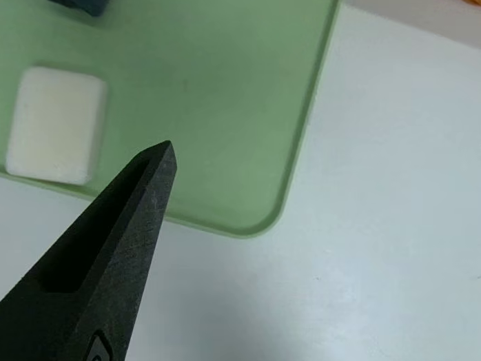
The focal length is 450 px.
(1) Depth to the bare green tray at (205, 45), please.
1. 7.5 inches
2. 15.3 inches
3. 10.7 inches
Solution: 2
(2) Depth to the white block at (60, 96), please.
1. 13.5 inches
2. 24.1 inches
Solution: 1
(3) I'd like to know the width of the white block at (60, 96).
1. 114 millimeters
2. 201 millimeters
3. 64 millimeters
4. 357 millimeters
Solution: 3
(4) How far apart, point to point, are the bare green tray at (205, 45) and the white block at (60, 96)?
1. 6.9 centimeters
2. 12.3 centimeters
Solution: 2
